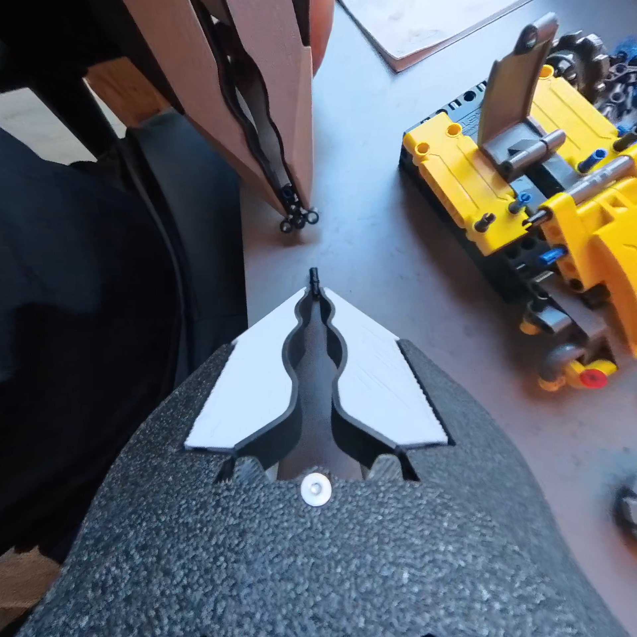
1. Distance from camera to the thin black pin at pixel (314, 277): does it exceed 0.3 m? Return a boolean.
False
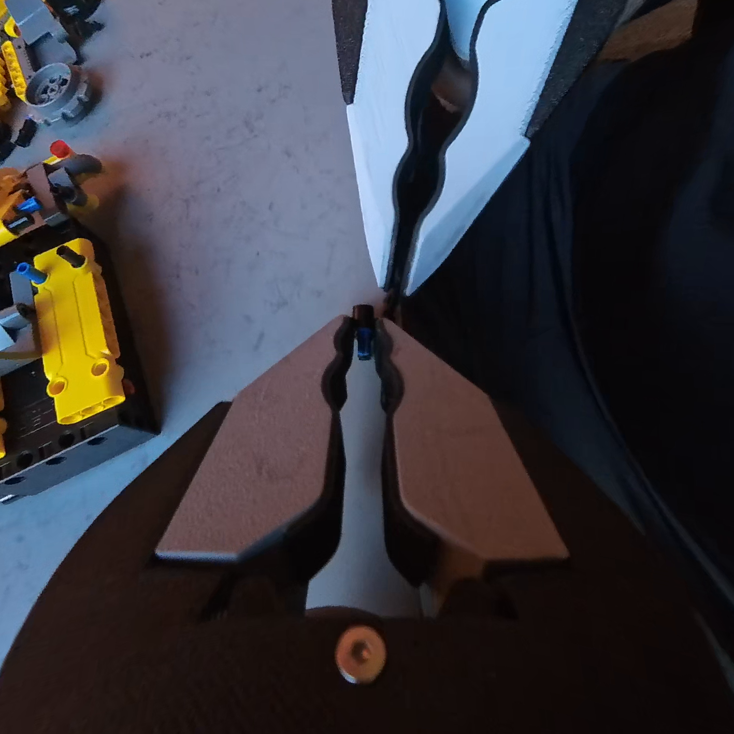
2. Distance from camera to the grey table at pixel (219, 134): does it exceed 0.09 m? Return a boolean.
True
